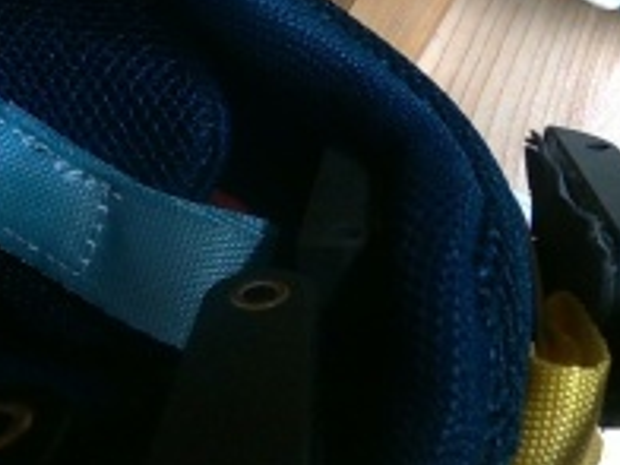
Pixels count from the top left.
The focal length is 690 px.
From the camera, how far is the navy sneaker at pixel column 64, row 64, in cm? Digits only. 11.2
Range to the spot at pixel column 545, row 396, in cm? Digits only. 7.7
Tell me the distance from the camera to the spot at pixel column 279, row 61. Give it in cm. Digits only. 10.5
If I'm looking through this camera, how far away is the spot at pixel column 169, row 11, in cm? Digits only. 11.2
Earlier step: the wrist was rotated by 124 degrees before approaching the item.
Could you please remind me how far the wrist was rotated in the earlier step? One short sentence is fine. The wrist was rotated by 124 degrees.
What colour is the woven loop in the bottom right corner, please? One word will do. Yellow
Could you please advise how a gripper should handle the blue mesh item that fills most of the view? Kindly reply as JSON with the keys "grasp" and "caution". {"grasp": "Pinch the padded rim gently but firmly", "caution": "Avoid snagging the mesh or pulling hard on the stitched strap"}
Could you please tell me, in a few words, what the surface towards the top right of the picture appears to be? A light wooden surface
